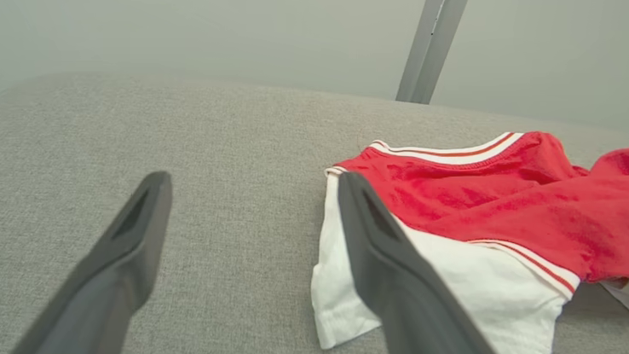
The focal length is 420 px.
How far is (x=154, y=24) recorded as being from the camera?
73.4 cm

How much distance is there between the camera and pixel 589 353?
10.53 inches

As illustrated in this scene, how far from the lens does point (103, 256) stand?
0.239 feet

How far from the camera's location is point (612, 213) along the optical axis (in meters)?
0.278

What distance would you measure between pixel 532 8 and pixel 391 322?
89.8 centimetres

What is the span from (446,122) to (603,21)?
564 mm

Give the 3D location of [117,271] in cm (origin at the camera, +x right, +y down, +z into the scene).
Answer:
(-3.5, 1.7, 7.1)

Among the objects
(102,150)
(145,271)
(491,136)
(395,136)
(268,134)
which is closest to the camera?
(145,271)

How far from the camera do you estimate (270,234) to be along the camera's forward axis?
284 millimetres

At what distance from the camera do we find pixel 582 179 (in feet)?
1.056

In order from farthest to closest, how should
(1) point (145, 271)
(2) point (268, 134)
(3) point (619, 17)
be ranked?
(3) point (619, 17) → (2) point (268, 134) → (1) point (145, 271)

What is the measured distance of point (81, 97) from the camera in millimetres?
410

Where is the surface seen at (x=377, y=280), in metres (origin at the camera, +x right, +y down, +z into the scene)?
(0.012, 0.020, 0.086)

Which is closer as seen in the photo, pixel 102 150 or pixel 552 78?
pixel 102 150

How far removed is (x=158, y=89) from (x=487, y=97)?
0.700 meters

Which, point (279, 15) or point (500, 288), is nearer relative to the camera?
point (500, 288)

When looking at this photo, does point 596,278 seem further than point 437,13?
No

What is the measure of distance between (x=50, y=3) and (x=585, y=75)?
1.049m

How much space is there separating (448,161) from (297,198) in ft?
0.476

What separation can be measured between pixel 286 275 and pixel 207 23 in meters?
0.627

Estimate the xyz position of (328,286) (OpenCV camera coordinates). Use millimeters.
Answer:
(7, 58, 227)

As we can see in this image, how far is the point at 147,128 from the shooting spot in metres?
0.366

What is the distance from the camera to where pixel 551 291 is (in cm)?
24.6
